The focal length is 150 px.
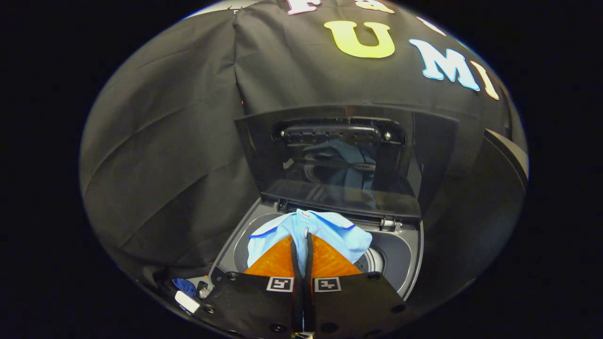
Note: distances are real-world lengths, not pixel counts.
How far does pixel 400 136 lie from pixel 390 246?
0.225 metres

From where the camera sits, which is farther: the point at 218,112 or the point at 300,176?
the point at 218,112

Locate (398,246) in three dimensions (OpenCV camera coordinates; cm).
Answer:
(16.9, 14.8, 21.6)

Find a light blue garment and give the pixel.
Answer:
[329,231]

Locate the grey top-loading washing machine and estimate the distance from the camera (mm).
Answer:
(400,254), 205 mm

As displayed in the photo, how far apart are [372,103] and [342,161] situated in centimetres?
54.4

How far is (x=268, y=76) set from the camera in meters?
0.536

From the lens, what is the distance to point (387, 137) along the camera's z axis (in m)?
0.167

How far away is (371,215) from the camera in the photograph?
0.257 metres

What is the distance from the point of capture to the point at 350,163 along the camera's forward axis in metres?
0.216

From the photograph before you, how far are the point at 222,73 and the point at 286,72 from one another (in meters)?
0.296

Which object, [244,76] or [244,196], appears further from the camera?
[244,196]

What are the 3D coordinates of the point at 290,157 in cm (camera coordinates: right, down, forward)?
(-2.5, -3.5, 25.0)

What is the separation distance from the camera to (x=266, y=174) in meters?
0.303

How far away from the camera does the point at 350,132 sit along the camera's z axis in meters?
0.182

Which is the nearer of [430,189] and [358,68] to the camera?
[430,189]

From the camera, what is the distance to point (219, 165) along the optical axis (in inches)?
23.76

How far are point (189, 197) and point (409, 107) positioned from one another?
1.058m

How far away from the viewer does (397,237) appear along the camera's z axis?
219mm
